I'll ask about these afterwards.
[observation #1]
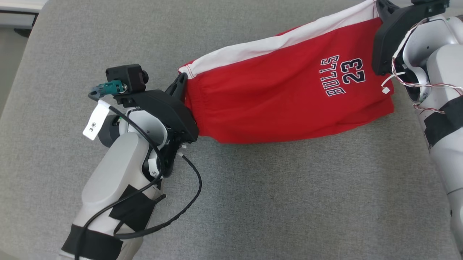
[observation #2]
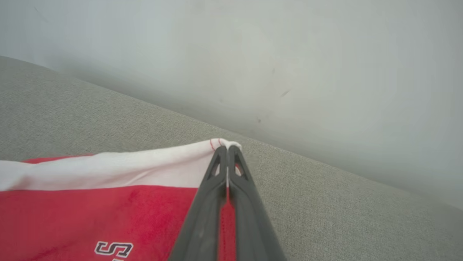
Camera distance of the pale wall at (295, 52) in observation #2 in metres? The pale wall at (295, 52) in observation #2 sits about 0.265 meters away.
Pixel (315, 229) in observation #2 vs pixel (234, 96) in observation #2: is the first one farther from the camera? no
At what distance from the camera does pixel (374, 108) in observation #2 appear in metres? The depth is 0.280 meters.
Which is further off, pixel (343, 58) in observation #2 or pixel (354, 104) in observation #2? Pixel (354, 104) in observation #2.
